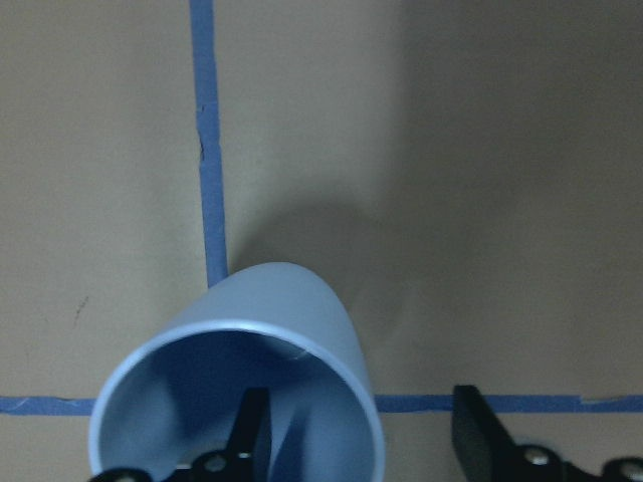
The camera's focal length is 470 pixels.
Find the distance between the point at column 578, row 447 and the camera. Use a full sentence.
Measured from the camera, the point at column 578, row 447 is 23.8 cm away.

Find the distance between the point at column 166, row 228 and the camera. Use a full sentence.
Measured from the camera, the point at column 166, row 228 is 21.8 cm away.

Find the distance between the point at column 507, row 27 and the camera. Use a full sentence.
Measured from the camera, the point at column 507, row 27 is 19.6 cm away.

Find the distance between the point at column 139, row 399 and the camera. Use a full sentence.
Measured from the camera, the point at column 139, row 399 is 14.6 cm away.

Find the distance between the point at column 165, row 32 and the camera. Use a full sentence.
Measured from the camera, the point at column 165, row 32 is 20.0 cm away.

